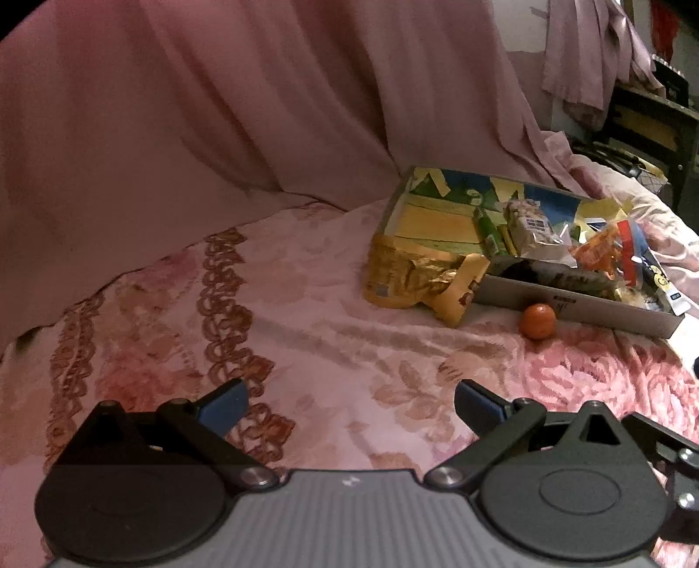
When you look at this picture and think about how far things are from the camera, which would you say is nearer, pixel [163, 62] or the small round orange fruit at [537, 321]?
The nearer one is the small round orange fruit at [537, 321].

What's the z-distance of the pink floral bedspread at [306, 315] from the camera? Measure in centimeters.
The camera is 26.8 cm from the pink floral bedspread at [306, 315].

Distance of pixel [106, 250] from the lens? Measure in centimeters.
Somewhere near 31.8 cm.

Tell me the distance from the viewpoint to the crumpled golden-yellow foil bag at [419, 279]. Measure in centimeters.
About 26.5 cm from the camera.

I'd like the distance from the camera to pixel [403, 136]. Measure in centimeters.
Pixel [403, 136] sits about 51.2 cm away.

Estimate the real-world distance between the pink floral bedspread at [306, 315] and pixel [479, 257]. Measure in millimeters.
Around 151 mm, point to point.

